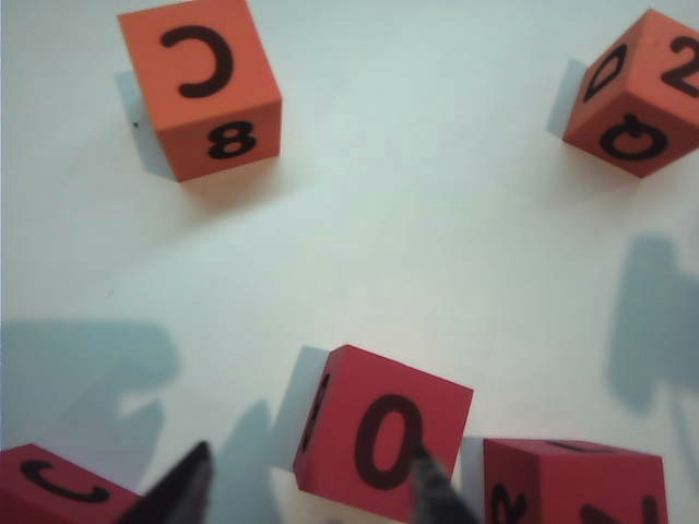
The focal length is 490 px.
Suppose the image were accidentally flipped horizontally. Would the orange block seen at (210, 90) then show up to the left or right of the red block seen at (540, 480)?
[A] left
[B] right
[B]

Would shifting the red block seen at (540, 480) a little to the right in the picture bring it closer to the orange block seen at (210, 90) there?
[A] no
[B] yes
[A]

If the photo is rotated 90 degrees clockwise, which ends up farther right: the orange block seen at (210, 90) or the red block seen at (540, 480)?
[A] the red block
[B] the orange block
[B]

